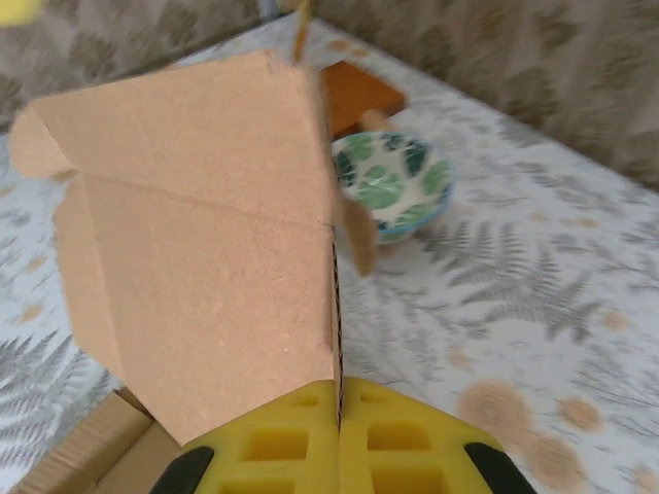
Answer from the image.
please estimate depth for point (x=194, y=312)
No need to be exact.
6 in
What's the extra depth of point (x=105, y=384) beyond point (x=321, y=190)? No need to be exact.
8 in
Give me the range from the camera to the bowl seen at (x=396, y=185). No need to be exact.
15 in
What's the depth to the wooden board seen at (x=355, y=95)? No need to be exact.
19 in
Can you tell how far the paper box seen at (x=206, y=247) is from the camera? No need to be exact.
5 in
